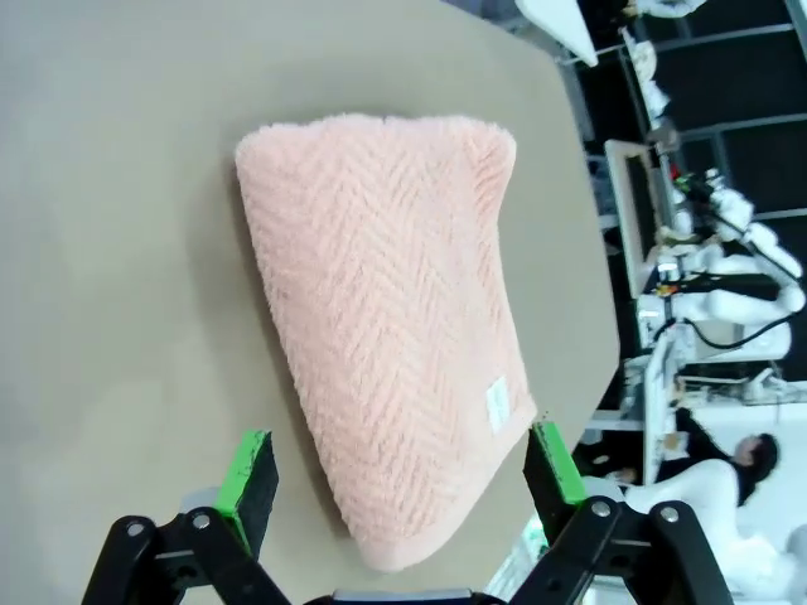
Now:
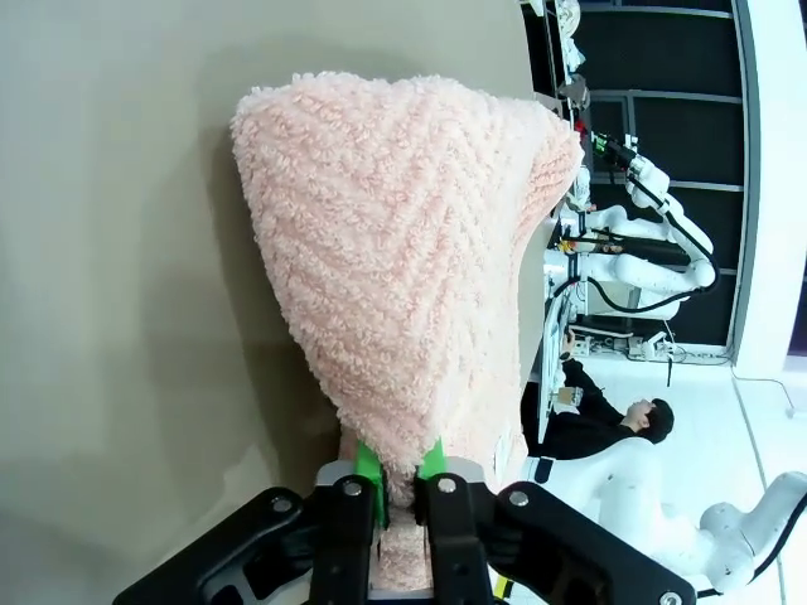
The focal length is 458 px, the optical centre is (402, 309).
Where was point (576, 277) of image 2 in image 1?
[672, 320]
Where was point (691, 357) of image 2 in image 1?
[804, 395]
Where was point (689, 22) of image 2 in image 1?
[758, 44]
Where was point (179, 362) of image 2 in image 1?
[241, 307]
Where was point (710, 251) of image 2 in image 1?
[798, 275]
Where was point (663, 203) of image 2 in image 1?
[745, 233]
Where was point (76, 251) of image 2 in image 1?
[189, 244]
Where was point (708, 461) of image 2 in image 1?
out of view
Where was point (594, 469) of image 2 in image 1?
[668, 491]
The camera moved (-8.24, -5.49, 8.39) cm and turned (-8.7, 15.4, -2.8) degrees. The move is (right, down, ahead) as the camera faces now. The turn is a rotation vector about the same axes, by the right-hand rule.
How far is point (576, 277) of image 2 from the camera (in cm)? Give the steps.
Match in image 1: (672, 320)
Lens distortion: too large to triangulate
Estimated depth ~ 175.0 cm
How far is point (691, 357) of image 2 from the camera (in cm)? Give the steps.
Match in image 1: (804, 395)
Lens distortion: too large to triangulate
Estimated depth ~ 425.5 cm
